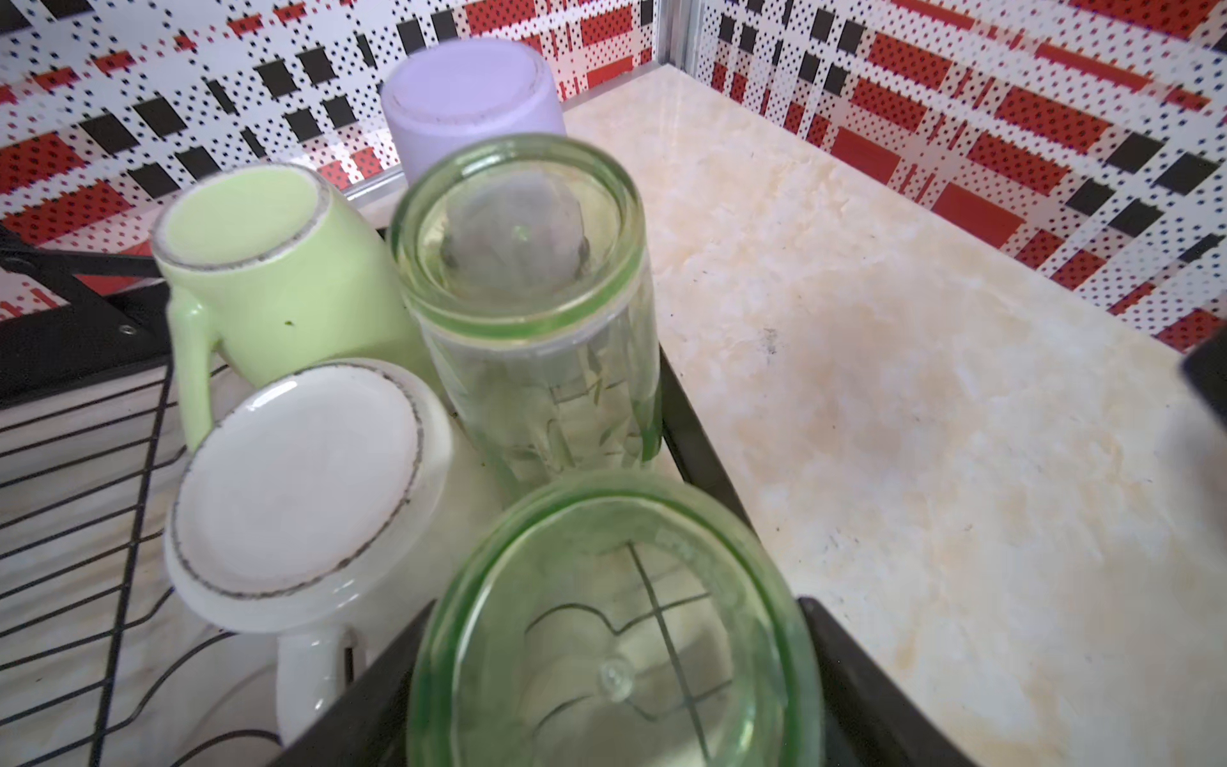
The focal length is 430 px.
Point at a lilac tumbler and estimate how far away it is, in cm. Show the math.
Position in the image: (466, 91)
Opposite edges: (388, 126), (551, 73)
Span in pixels = sqrt((551 - 388)^2 + (126 - 73)^2) = 171 px
Actual span: about 6.0 cm
Depth = focal length * actual span / span in pixels = 430 * 6.0 / 171 = 15.1 cm
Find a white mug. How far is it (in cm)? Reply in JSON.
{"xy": [339, 504], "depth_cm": 12.9}
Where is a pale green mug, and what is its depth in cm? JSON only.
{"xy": [275, 264], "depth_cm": 14.7}
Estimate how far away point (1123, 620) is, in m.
0.207
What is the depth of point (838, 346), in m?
0.293
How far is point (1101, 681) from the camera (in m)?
0.195
